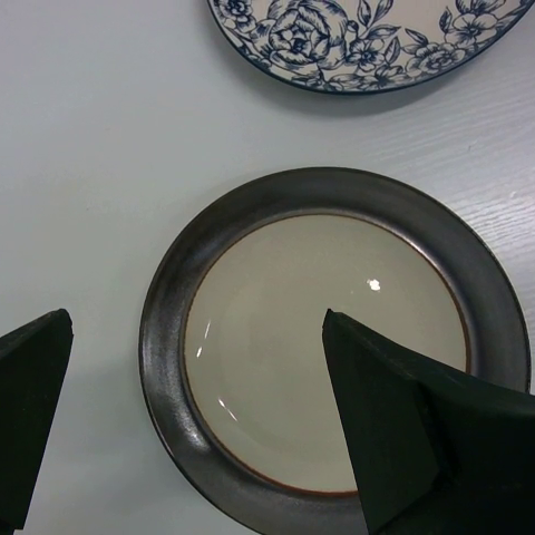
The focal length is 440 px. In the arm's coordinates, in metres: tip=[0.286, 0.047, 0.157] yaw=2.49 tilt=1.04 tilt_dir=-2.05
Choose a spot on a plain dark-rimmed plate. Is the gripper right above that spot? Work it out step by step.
Plain dark-rimmed plate: at (278, 336)
Where the gripper would land: (264, 325)
Gap right in the picture ≈ 0.008 m
Gap up in the picture ≈ -0.008 m
Picture right, in the arm's axes = (cos(yaw), sin(yaw)) = (cos(2.49), sin(2.49)) = (-0.795, 0.606)
Picture up, in the arm's axes = (-sin(yaw), cos(yaw)) = (-0.606, -0.795)
Move = gap right * picture right + gap up * picture up = 0.008 * (-0.795, 0.606) + (-0.008) * (-0.606, -0.795) = (-0.002, 0.011) m
Goal = tip + move = (0.286, 0.047) + (-0.002, 0.011) = (0.284, 0.058) m
Distance to move = sqrt((-0.002)^2 + 0.011^2) = 0.011 m
Lined up (within 0.02 m)? 0.011 < 0.02, so yes
